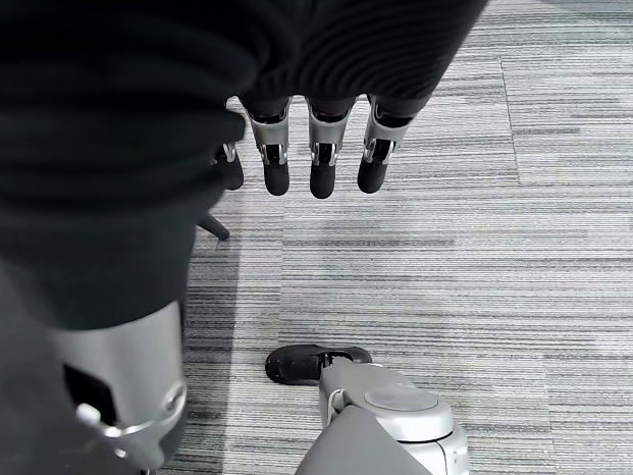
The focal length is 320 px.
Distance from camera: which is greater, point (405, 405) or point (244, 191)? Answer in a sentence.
Seen from the camera, of point (405, 405) and point (244, 191) the further one is point (244, 191).

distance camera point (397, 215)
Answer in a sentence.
By my estimate, point (397, 215) is 618mm from the camera.

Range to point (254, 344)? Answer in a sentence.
Point (254, 344) appears at a camera distance of 574mm.

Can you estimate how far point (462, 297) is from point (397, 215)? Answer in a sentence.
The distance separating point (397, 215) and point (462, 297) is roughly 185mm.

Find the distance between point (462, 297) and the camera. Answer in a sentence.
From the viewpoint of this photo, point (462, 297) is 567mm away.

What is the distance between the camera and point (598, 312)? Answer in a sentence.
Point (598, 312) is at a depth of 544mm.

